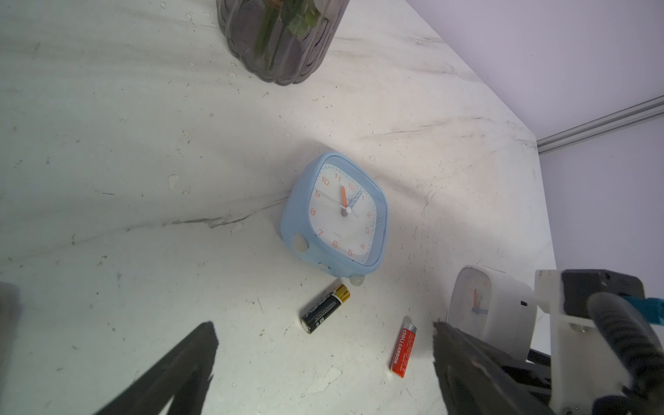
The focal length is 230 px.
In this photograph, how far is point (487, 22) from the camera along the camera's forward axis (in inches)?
17.46

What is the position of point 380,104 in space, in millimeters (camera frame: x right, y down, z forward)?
(73, -128, 319)

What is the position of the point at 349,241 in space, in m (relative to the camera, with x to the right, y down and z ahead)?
(0.019, 0.029, 0.198)

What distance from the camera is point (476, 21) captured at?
443 millimetres

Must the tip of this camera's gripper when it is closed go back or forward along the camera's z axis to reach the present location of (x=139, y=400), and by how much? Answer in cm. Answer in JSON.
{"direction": "back", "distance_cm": 3.7}

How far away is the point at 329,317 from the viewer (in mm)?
215

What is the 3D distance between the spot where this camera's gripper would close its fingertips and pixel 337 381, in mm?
148

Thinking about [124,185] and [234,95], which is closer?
[124,185]

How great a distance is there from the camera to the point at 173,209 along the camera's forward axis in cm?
16.9

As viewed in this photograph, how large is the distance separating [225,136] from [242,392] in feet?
0.61

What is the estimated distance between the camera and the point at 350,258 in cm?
19.3

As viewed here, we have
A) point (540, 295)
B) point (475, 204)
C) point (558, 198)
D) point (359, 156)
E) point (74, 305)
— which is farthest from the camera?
point (558, 198)

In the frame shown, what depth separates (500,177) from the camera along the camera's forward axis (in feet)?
1.57

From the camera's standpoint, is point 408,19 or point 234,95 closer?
point 234,95

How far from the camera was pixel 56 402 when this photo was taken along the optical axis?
123 mm

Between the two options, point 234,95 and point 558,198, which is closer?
point 234,95

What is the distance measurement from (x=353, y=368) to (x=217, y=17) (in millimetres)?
331

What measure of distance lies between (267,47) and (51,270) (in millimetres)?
200

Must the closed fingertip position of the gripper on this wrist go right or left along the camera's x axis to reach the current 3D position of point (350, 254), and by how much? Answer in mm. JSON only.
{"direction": "right", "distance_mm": 20}

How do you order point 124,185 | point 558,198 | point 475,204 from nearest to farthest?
point 124,185 < point 475,204 < point 558,198

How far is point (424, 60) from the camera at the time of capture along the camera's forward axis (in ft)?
1.33

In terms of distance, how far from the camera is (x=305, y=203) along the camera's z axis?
17.6cm

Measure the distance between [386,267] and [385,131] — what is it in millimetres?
166

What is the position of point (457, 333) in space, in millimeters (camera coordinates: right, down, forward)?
(49, 45, 86)

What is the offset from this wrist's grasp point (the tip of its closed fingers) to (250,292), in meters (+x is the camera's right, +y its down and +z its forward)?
(-0.060, 0.015, 0.089)

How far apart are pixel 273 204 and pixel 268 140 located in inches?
2.27

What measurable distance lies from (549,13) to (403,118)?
36.1 cm
